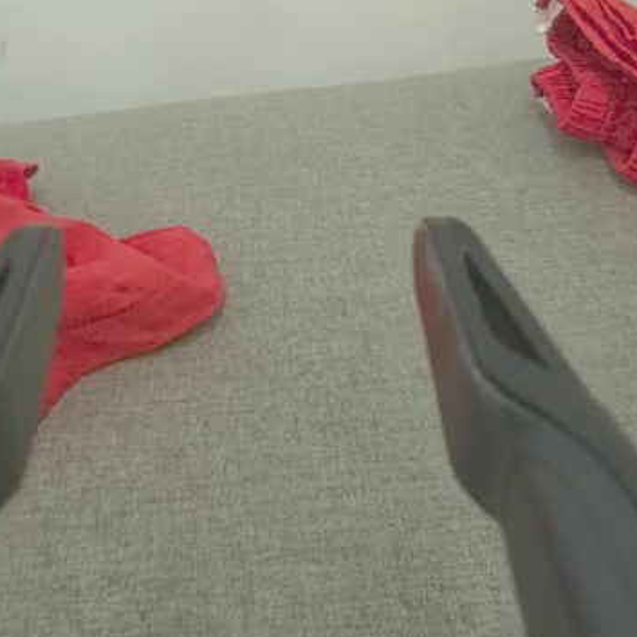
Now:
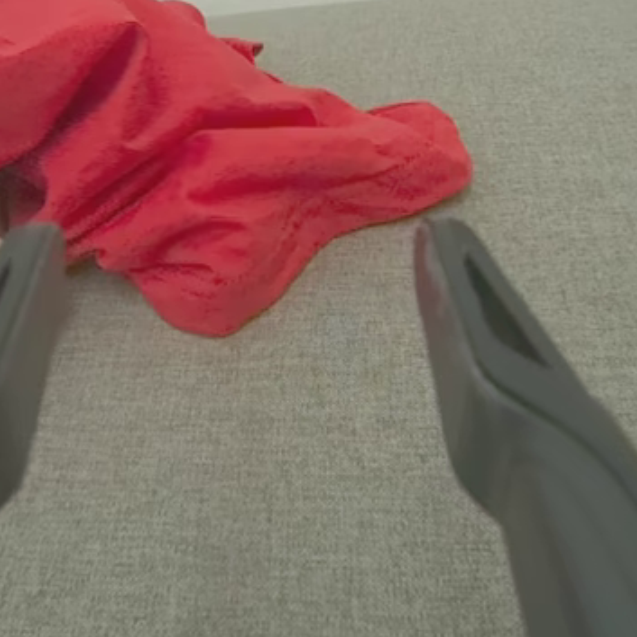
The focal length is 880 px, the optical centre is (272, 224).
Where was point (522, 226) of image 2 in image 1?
[266, 351]
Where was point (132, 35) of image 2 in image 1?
out of view
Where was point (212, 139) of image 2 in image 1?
out of view
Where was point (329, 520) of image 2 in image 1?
out of view
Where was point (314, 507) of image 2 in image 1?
out of view
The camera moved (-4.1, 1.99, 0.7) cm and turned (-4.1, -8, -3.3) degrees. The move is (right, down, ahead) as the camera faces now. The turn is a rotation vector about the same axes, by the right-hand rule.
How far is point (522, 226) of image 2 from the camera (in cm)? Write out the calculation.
In image 1: (266, 351)
Lens distortion: small
Without the rotation = (266, 351) rotated by (4.1, 8, 3.3) degrees = (384, 291)
Parallax in x = 384 - 522 = -138 px
Pixels from centre = 384 - 272 = 112 px
Depth = (focal length × move right - pixels from centre × move ahead) / parallax = (880 × (-4.1) - 112 × 0.7) / (-138) = (-3608 - 78.4) / (-138) = -3686.4 / (-138) = 26.7 cm
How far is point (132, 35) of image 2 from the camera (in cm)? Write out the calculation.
In image 1: out of view, so can't triangulate
Depth ≈ 23.6 cm
